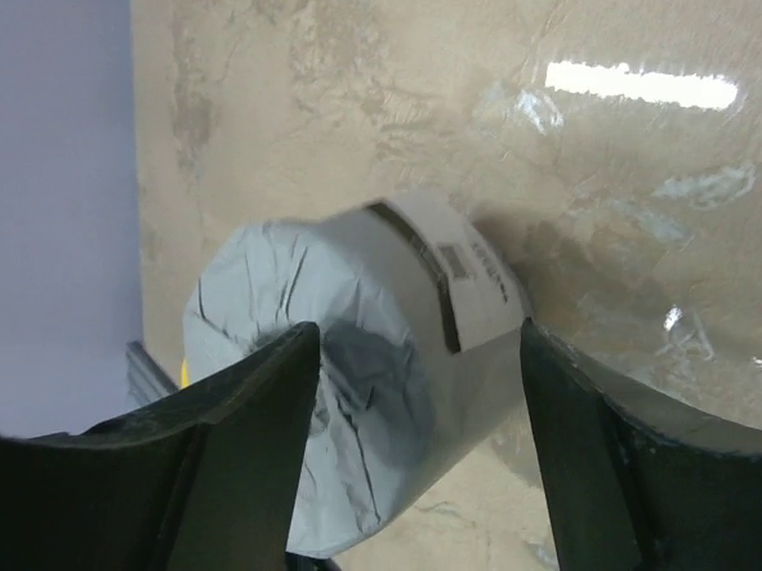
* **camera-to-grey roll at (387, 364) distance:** 146 mm
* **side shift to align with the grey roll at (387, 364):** 9 mm to the left
